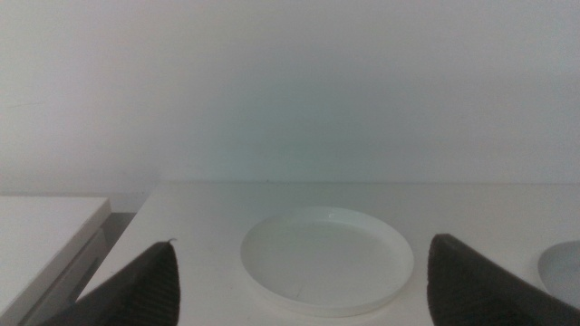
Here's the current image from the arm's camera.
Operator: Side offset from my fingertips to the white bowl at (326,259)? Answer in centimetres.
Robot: Right by 3.8 centimetres.
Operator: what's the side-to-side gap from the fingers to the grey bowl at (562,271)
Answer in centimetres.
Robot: Right by 28.9 centimetres.
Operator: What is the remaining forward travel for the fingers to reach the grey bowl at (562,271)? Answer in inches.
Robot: 10.7 inches.
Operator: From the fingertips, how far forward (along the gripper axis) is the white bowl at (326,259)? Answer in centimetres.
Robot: 29.2 centimetres.
